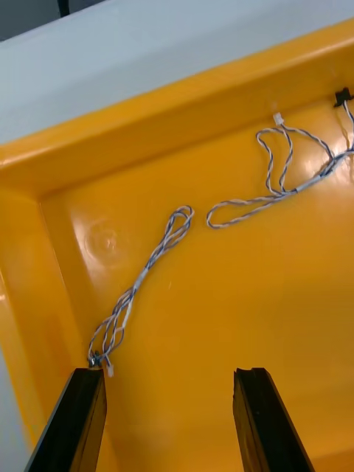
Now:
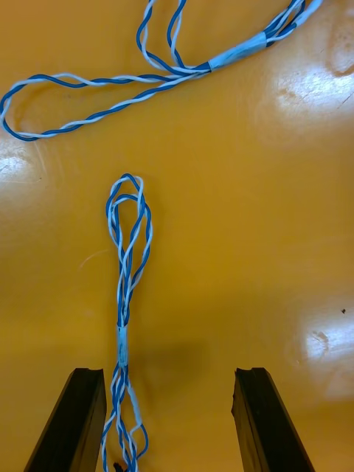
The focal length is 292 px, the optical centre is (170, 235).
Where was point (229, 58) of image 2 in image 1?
[305, 186]
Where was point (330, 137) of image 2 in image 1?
out of view
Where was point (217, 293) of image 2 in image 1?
[313, 297]
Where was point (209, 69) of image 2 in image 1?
[296, 192]
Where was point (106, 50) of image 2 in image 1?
[250, 188]
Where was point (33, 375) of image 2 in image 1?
[213, 352]
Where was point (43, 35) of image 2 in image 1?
[223, 185]
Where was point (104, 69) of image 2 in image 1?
[249, 195]
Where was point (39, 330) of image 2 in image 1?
[218, 323]
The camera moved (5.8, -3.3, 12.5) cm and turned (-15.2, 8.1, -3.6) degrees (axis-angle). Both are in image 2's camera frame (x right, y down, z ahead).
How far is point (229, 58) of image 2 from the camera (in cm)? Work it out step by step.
Same point in image 1: (305, 186)
Lens distortion: small
With the camera's turn undone = (305, 186) rotated by (15.2, -8.1, 3.6) degrees = (271, 114)
Disparity in y = 114 - 58 = 56 px
Pixels from centre = 114 - 235 = -121 px
Depth = (focal length · move down - pixels from centre · move ahead) / disparity = (292 · (-3.3) - (-121) · 12.5) / 56 = (-963.6 - (-1512.5)) / 56 = 548.9 / 56 = 9.8 cm
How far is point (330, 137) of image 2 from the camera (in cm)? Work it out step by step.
Same point in image 1: out of view, so can't triangulate
Estimated depth ≈ 10.9 cm
